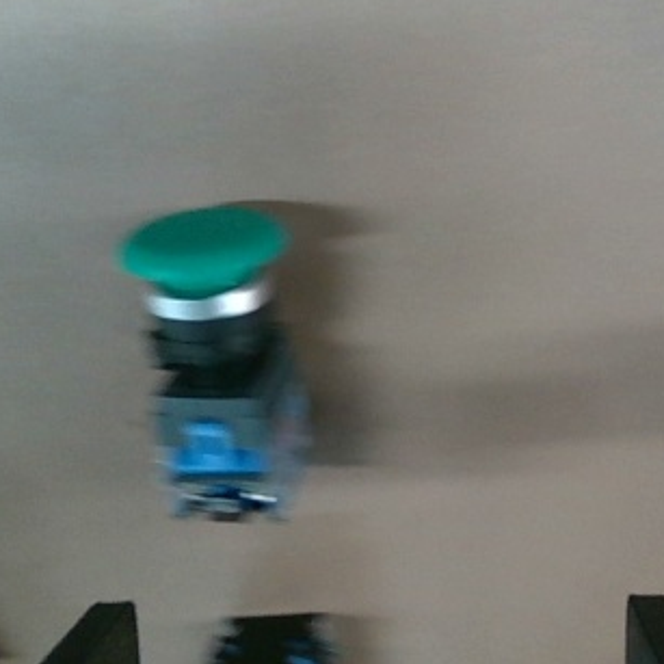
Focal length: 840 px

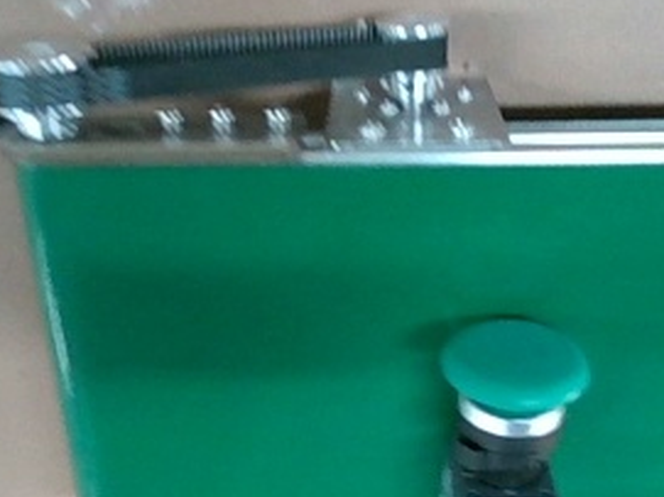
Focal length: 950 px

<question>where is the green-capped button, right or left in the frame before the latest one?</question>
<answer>left</answer>
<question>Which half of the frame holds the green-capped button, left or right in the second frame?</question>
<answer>right</answer>
